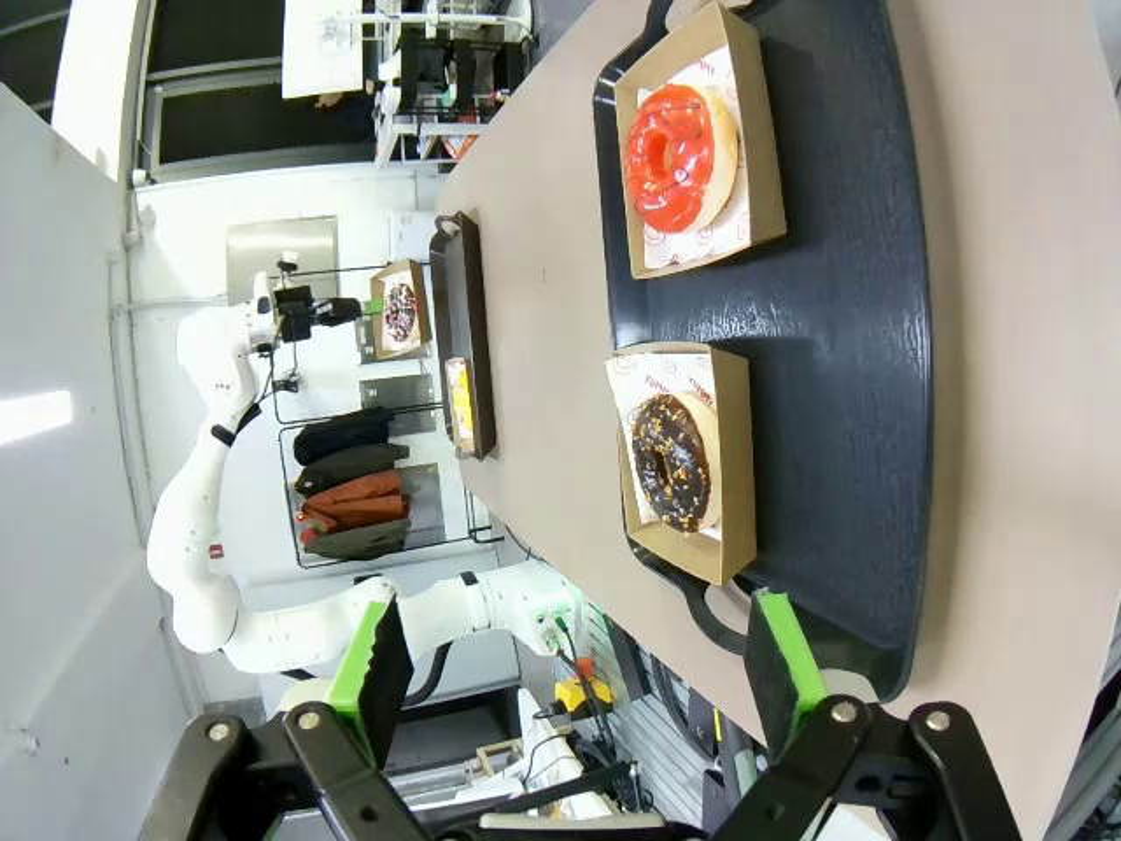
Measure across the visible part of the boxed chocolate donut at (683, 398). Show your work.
Real size ~ 15.0 cm
Edges: (676, 344), (687, 572)
Size in the image = sqrt((687 - 676)**2 + (572 - 344)**2) = 228 px
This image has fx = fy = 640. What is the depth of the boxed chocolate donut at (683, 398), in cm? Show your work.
Depth = focal length * real size / size in the image = 640 * 15.0 / 228 = 42.1 cm
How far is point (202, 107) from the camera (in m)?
3.749
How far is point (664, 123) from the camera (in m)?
0.336
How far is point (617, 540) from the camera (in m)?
0.600
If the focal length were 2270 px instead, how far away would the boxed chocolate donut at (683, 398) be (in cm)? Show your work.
Depth = focal length * real size / size in the image = 2270 * 15.0 / 228 = 149.3 cm
